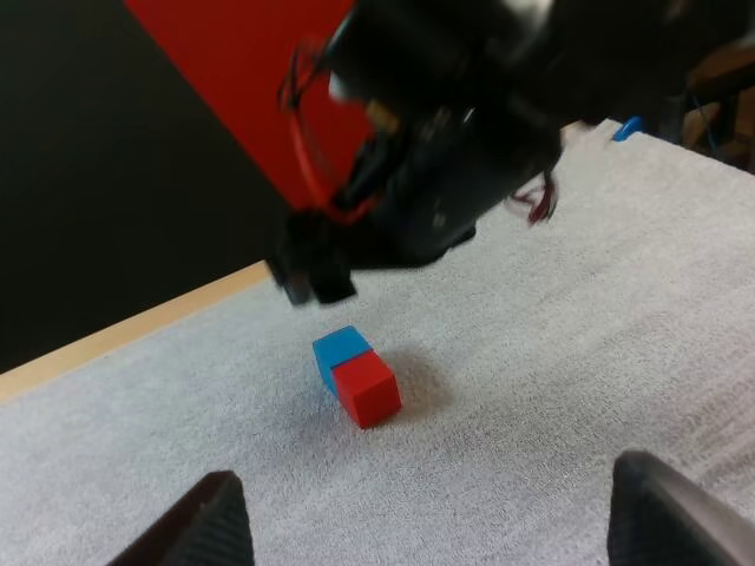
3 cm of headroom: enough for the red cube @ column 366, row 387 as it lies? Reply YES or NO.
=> NO
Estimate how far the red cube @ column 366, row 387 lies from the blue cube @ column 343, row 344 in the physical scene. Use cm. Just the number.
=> 5.7
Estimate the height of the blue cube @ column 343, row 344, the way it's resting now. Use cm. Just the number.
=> 4.2
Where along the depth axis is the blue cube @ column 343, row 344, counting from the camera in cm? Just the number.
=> 60.8
